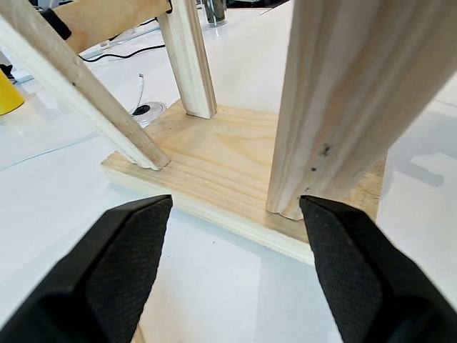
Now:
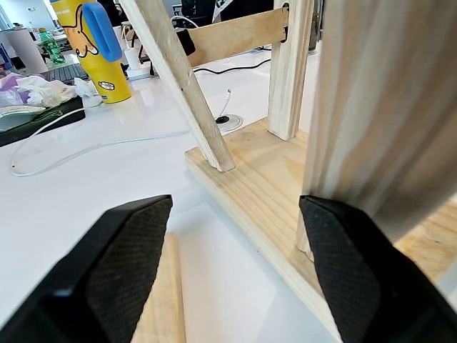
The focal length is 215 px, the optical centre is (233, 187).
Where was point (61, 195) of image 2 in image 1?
out of view
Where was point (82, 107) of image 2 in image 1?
out of view
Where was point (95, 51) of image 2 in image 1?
out of view
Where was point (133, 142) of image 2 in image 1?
[41, 156]
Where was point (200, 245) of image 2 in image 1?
hidden
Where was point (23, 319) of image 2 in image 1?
on the gripper
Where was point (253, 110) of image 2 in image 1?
[174, 93]
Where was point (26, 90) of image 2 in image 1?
out of view
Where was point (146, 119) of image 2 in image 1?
[50, 125]
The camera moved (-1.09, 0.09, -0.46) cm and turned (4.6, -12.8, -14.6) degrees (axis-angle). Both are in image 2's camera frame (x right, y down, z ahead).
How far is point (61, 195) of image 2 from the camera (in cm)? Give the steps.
Same point in image 1: out of view, so can't triangulate
Estimated depth ~ 26.9 cm
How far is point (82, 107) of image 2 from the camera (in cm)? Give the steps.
Same point in image 1: out of view, so can't triangulate
Estimated depth ~ 51.6 cm
